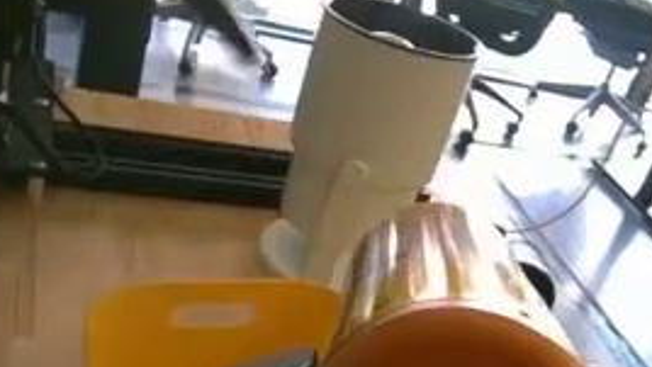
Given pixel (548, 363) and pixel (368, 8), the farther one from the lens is pixel (368, 8).
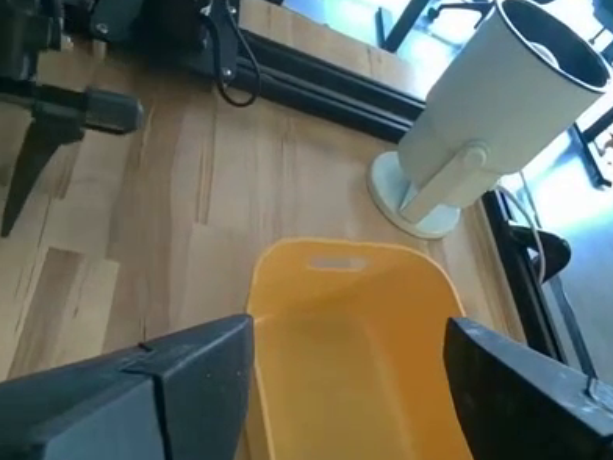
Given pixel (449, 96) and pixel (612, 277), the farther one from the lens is pixel (612, 277).
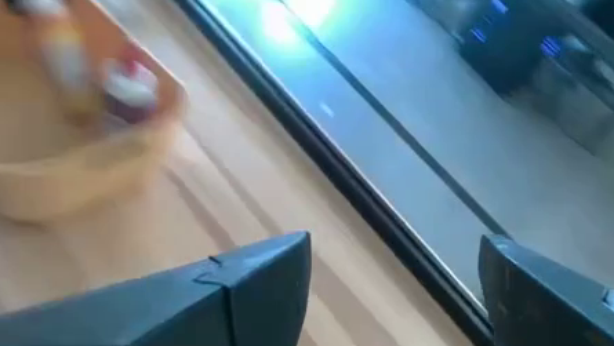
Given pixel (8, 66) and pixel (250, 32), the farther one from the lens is pixel (250, 32).
